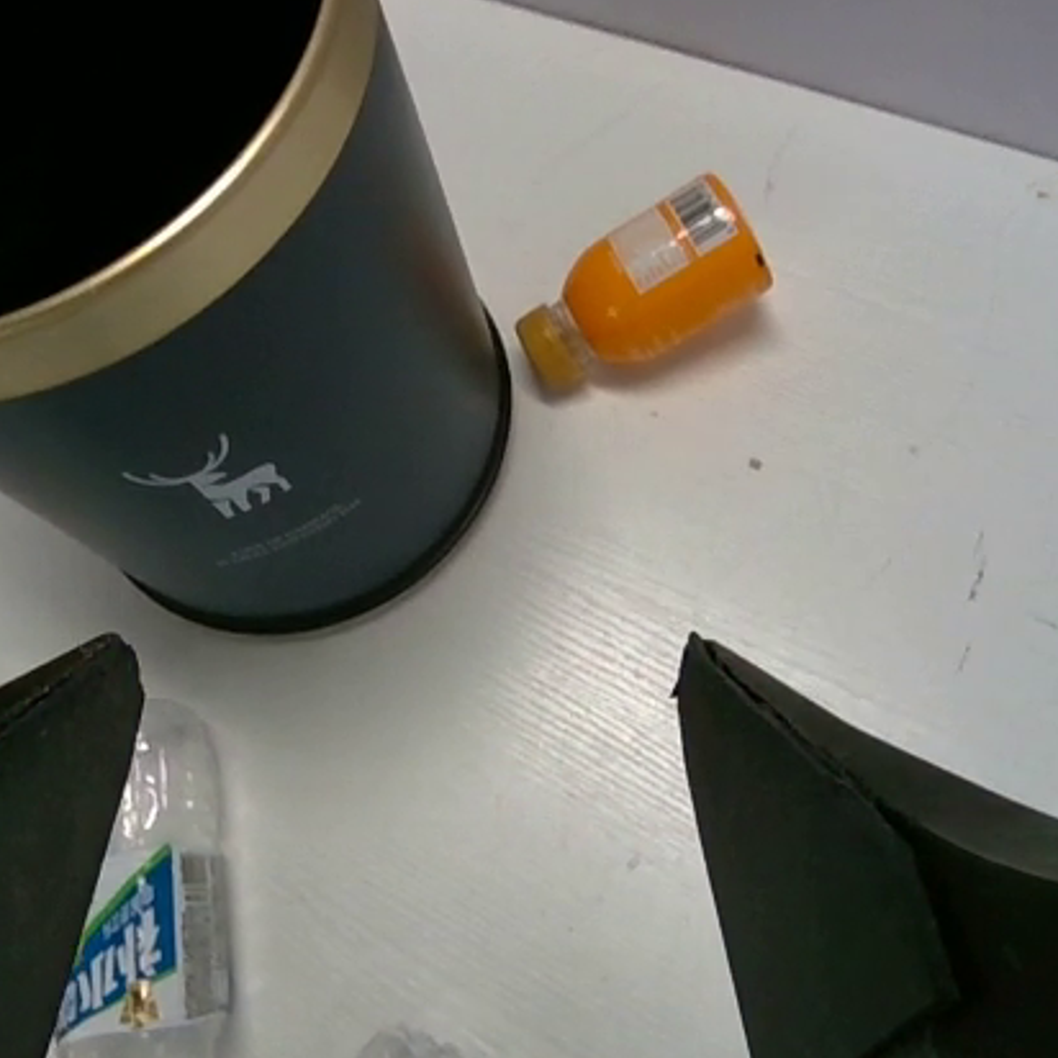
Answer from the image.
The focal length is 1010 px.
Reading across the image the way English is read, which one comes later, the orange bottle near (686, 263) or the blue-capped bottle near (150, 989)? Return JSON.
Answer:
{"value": "the orange bottle"}
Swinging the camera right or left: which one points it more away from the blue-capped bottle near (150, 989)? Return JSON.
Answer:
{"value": "right"}
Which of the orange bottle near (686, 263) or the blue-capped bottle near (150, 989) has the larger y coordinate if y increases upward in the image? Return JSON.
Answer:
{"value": "the orange bottle"}
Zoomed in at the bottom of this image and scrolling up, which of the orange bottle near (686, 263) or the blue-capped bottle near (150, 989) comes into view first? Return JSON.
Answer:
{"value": "the blue-capped bottle"}
